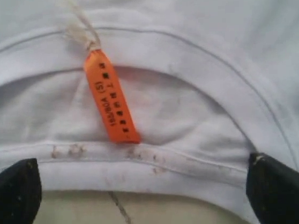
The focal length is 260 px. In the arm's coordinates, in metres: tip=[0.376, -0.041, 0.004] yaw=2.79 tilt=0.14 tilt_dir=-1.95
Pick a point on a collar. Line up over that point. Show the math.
Collar: at (146, 165)
Where the gripper would land: (142, 150)
Gap right in the picture: about 0.002 m
Gap up in the picture: about -0.009 m
Picture right, in the arm's axes = (cos(yaw), sin(yaw)) = (cos(2.79), sin(2.79)) = (-0.939, 0.344)
Picture up, in the arm's axes = (-sin(yaw), cos(yaw)) = (-0.344, -0.939)
Move = gap right * picture right + gap up * picture up = 0.002 * (-0.939, 0.344) + (-0.009) * (-0.344, -0.939) = (0.001, 0.009) m
Goal = tip + move = (0.376, -0.041) + (0.001, 0.009) = (0.377, -0.032) m
Distance to move = sqrt(0.001^2 + 0.009^2) = 0.009 m
Lined up already (within 0.02 m)? 0.009 < 0.02, so yes
